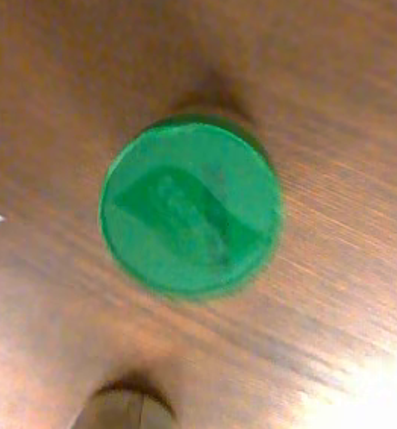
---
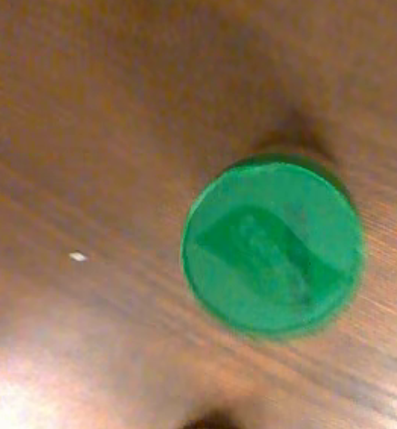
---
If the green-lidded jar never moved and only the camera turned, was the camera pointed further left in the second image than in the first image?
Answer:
yes
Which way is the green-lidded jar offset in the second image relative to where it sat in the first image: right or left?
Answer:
right
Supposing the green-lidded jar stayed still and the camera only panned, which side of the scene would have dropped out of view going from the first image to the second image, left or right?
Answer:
right
